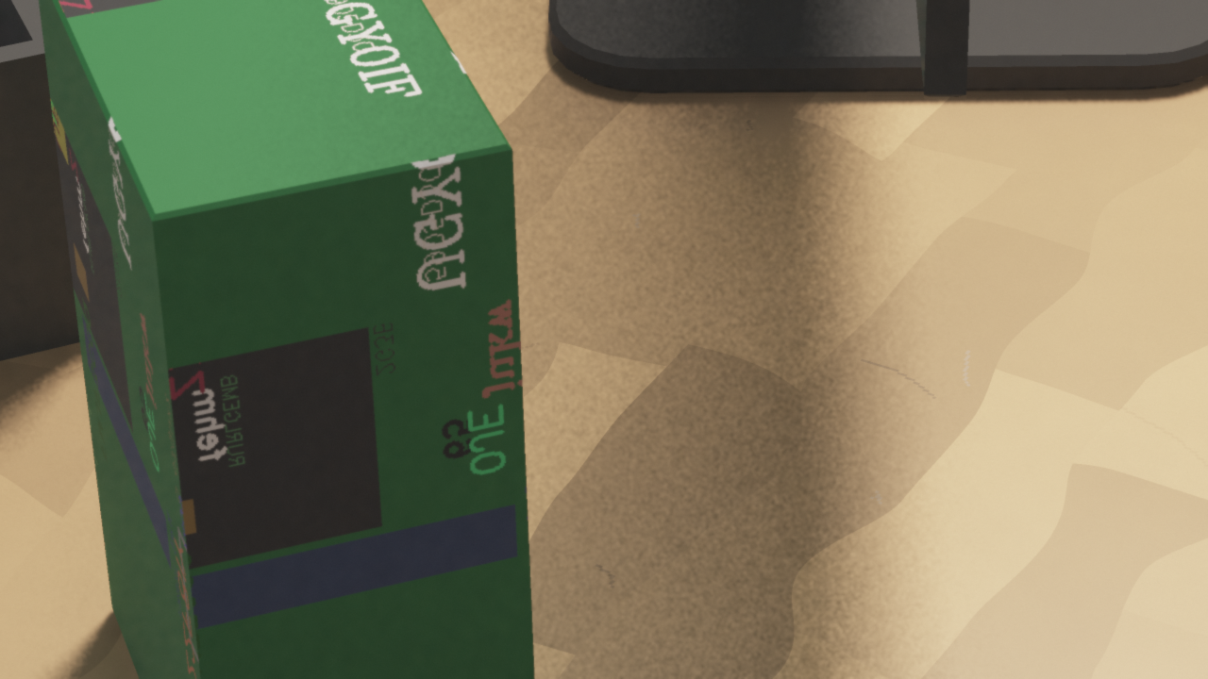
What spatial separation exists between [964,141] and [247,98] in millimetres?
305

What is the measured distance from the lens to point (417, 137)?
0.66 m

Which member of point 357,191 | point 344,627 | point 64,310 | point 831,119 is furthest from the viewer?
point 831,119

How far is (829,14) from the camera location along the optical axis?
967 mm

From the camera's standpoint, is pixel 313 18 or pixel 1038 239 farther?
pixel 1038 239

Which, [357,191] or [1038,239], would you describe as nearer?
[357,191]

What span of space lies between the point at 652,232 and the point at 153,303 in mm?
266

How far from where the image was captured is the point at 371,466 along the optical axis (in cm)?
68.2

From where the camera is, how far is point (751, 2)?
0.97m

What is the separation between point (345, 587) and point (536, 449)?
0.492 ft

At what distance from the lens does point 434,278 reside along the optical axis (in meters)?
0.66

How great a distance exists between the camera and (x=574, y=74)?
96.5 centimetres

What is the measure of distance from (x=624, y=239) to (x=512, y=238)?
24.1 cm

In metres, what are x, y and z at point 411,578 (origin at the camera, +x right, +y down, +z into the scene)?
(-0.034, 0.042, 0.699)

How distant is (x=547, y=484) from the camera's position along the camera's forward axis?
0.83 meters

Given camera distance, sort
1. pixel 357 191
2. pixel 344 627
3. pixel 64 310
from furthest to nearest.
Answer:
pixel 64 310
pixel 344 627
pixel 357 191

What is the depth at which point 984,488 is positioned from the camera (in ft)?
2.71

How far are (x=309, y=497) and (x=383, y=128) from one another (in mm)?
68

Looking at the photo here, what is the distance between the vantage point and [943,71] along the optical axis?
2.423 ft

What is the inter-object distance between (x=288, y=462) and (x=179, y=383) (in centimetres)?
2.7

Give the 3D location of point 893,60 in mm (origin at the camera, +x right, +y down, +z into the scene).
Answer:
(70, -67, 950)

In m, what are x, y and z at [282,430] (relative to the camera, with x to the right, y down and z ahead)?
(-0.055, 0.016, 0.671)
